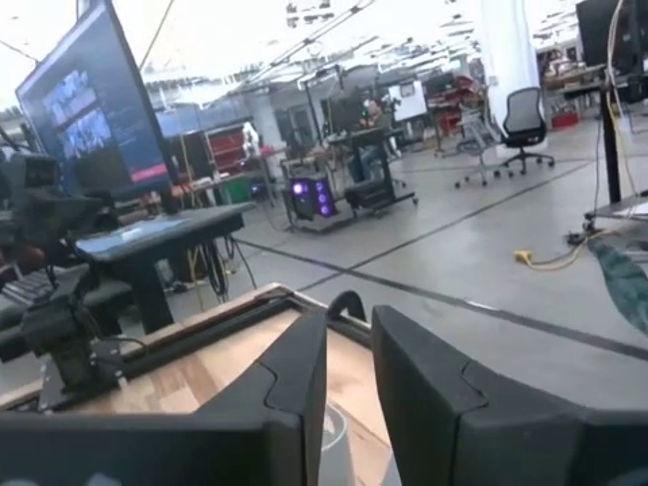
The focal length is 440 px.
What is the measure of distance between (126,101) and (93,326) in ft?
1.909

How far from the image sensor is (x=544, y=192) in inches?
174.25

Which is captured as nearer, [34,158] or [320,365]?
[320,365]

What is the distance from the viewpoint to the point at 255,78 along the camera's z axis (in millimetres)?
5620

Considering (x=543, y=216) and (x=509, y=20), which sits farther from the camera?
(x=509, y=20)

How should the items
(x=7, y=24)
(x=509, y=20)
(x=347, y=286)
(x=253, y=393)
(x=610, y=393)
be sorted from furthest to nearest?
1. (x=509, y=20)
2. (x=7, y=24)
3. (x=347, y=286)
4. (x=610, y=393)
5. (x=253, y=393)

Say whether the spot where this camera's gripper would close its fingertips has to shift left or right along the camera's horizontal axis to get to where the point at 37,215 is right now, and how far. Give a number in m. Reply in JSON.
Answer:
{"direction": "left", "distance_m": 0.355}

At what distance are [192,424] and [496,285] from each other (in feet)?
9.644

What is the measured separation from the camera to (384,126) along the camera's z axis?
531.3 cm

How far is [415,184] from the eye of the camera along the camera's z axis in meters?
6.024

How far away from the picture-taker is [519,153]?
577.3 cm

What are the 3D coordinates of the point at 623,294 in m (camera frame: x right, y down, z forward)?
(0.131, 0.023, 0.197)

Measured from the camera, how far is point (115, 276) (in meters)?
1.094

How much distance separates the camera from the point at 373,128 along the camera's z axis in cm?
529.7

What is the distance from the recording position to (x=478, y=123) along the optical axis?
6091 mm

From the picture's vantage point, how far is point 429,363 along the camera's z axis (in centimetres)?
7.4

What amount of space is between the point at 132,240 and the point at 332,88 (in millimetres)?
5101

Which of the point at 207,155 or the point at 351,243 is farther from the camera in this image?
the point at 207,155

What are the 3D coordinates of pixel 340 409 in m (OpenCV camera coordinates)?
(0.018, 0.187, 0.491)

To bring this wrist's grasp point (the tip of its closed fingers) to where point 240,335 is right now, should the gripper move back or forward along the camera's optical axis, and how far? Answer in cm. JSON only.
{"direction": "forward", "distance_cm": 65.1}

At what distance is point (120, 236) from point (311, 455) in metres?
1.366

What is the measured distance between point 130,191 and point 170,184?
18.6 cm

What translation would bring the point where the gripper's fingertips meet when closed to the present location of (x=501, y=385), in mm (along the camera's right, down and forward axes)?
(21, 2, -43)

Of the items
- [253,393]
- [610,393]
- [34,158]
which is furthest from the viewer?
[610,393]

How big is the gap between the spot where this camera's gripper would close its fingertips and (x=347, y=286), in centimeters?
326.0

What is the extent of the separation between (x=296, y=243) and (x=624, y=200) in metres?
3.016

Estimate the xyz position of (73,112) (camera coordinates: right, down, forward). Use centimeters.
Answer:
(-69.1, -35.9, 117.8)
